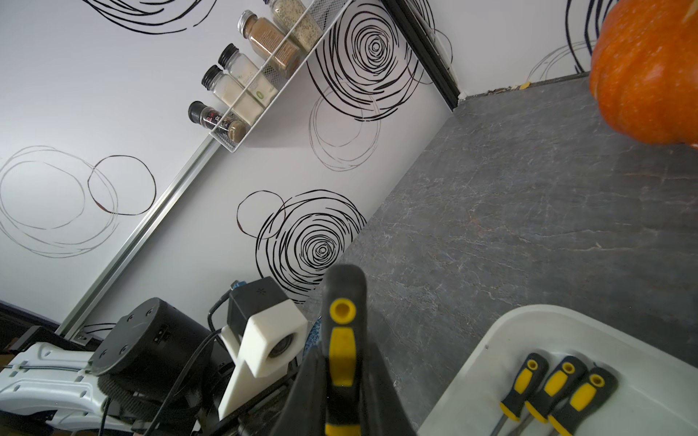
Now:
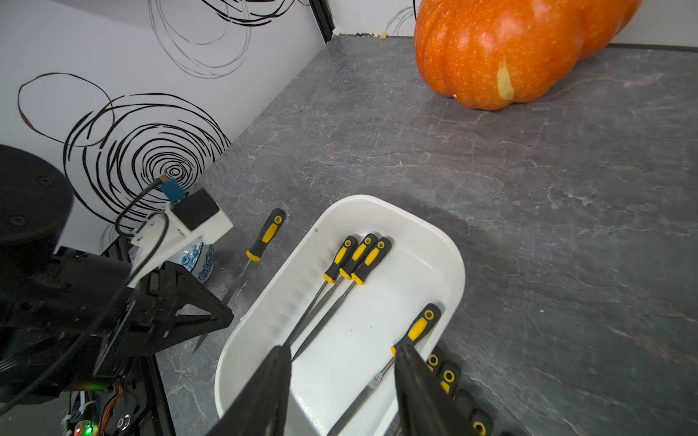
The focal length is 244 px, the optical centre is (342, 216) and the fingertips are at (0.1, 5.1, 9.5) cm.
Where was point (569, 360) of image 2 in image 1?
out of view
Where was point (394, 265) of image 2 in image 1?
[629, 419]
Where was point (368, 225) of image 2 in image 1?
[564, 341]
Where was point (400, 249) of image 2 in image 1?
[636, 393]
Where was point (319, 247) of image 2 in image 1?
[490, 367]
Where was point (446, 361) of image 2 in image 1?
out of view
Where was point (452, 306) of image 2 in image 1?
out of view
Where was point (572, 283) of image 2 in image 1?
out of view
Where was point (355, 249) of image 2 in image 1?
[548, 376]
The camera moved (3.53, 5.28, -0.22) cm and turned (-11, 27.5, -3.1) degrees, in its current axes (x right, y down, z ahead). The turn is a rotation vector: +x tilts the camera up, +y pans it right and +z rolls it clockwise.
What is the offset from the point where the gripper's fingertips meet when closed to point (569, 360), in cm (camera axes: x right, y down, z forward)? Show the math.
Same point in image 1: out of view, so can't triangulate
Estimated depth: about 19.9 cm
Right of the camera: about 18.6 cm
Down from the camera: about 11.0 cm
From the fingertips = (right, down, depth) - fingertips = (18.6, 11.0, 19.9) - (0.1, 5.1, 9.5) = (18.5, 5.9, 10.4) cm
If I closed now, would that point be between the fingertips? no
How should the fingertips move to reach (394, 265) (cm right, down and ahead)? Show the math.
Same point in image 1: (629, 419)
Lens distortion: small, but non-square pixels can throw off triangulation
Estimated depth: about 28.9 cm
Right of the camera: about 6.2 cm
Down from the camera: about 5.4 cm
From the fingertips = (right, down, depth) - fingertips = (6.2, 5.4, 28.9) - (0.1, 5.1, 9.5) = (6.1, 0.3, 19.4) cm
If I closed now, would that point be between the fingertips? no
